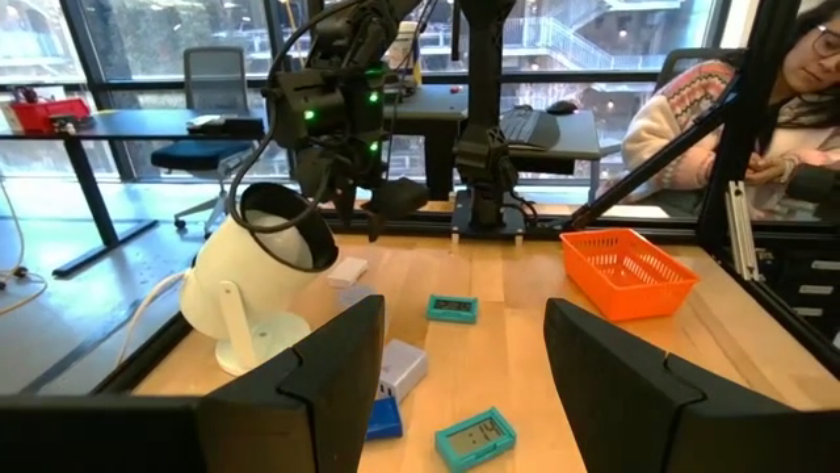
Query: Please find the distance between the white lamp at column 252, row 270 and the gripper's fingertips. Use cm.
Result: Around 31.8 cm, I'd say.
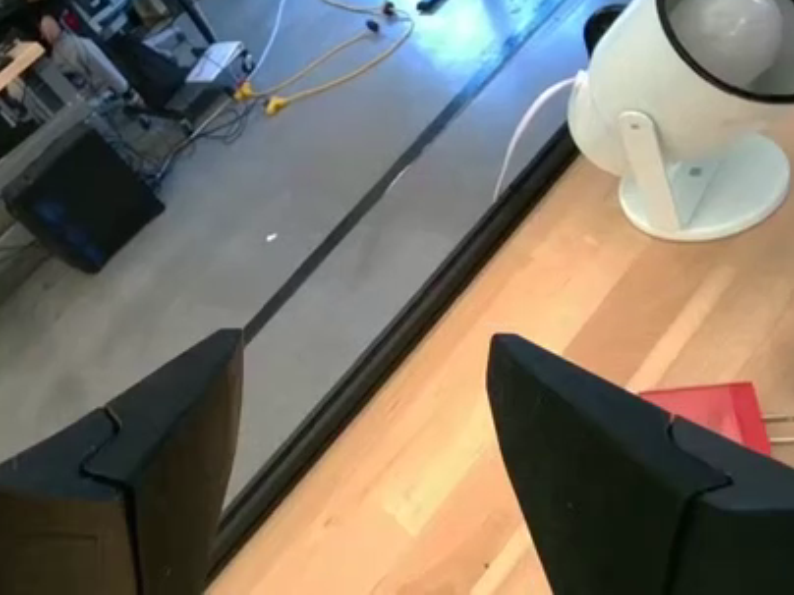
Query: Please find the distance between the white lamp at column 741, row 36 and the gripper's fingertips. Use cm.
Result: Around 34.9 cm, I'd say.
